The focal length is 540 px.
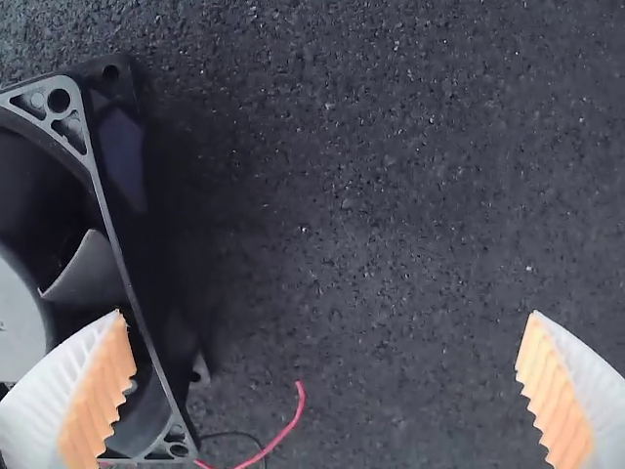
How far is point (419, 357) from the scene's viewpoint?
0.144 meters

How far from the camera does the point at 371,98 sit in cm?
11.4

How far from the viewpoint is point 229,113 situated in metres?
0.114

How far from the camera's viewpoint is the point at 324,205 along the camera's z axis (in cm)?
12.4

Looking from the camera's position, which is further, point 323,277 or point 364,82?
point 323,277

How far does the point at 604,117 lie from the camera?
0.380 feet

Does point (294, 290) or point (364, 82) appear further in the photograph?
point (294, 290)

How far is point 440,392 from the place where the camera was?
0.151 m

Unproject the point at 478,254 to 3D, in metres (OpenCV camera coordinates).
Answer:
(0.040, 0.002, 0.131)

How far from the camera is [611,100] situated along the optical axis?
0.373 ft

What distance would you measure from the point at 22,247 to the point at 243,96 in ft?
0.192

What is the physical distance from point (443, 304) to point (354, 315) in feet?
0.077

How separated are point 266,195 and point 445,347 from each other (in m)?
0.065

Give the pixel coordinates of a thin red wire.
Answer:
(278, 441)

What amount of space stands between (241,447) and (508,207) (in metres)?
0.107

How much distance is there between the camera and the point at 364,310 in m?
0.137

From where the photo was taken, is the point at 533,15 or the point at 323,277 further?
the point at 323,277

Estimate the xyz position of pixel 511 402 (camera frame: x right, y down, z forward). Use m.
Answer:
(0.061, 0.049, 0.155)
